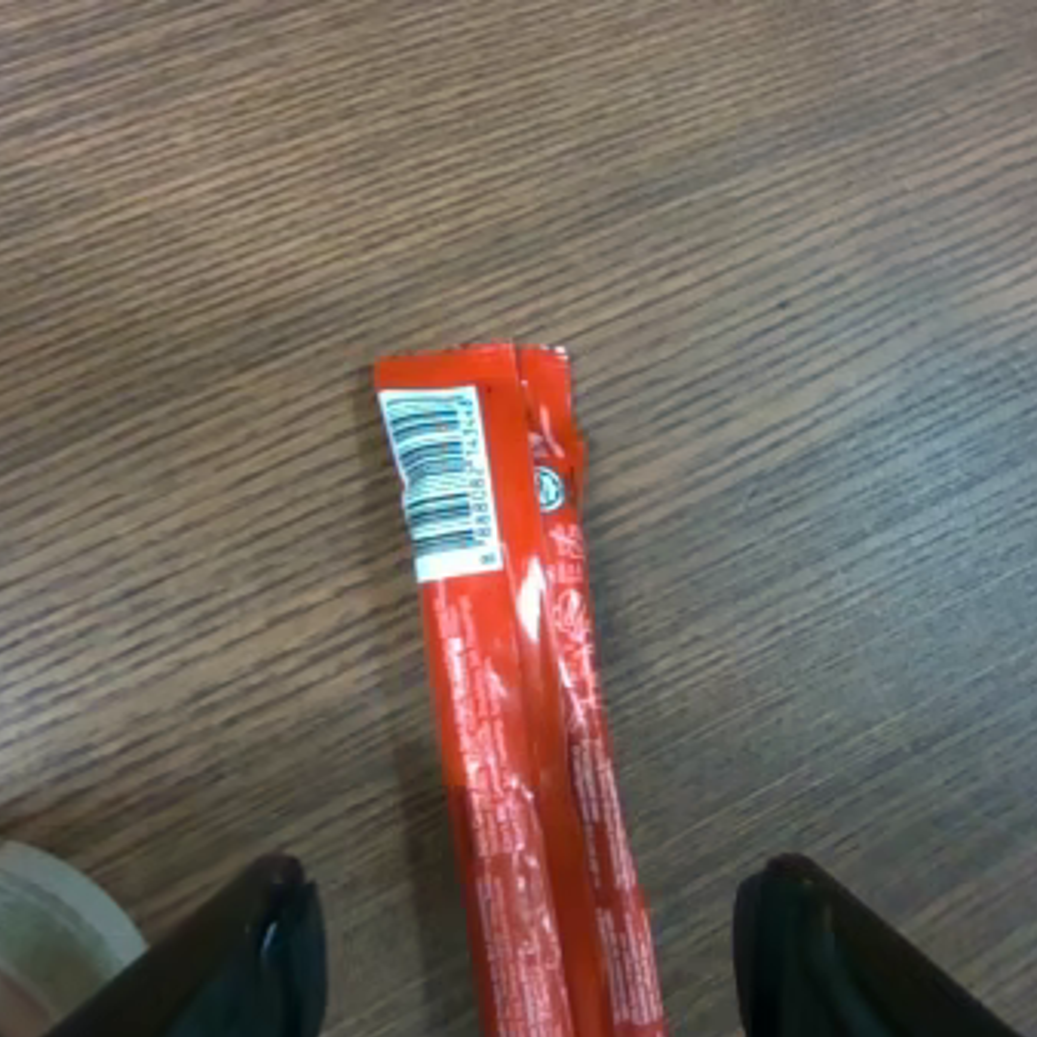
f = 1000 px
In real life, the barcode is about three centimetres long.
